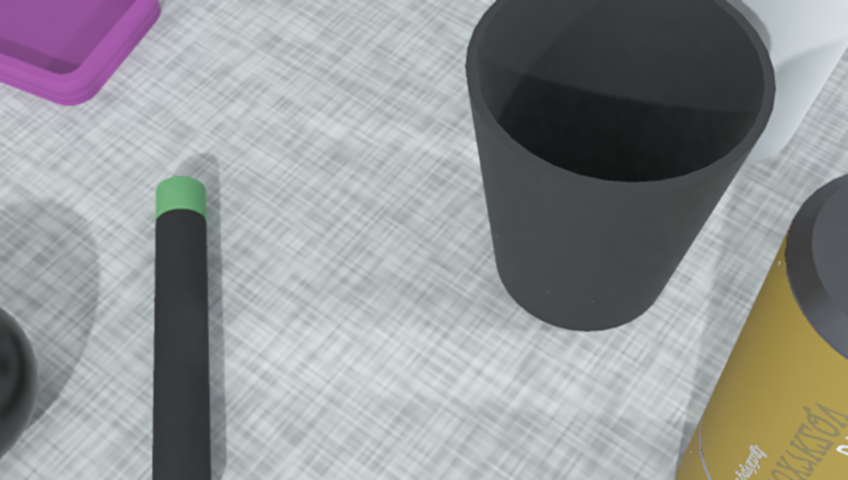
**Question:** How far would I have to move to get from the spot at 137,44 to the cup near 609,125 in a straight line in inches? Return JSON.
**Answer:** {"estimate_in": 7.4}

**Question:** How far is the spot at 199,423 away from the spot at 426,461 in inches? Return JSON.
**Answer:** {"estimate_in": 2.7}

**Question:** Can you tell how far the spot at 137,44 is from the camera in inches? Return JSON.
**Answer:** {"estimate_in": 17.2}

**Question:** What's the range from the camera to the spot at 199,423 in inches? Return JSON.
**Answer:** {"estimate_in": 13.0}

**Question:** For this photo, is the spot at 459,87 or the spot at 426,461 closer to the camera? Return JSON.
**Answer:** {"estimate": "spot at 426,461"}

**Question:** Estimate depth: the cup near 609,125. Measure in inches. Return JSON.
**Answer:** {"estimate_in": 14.5}

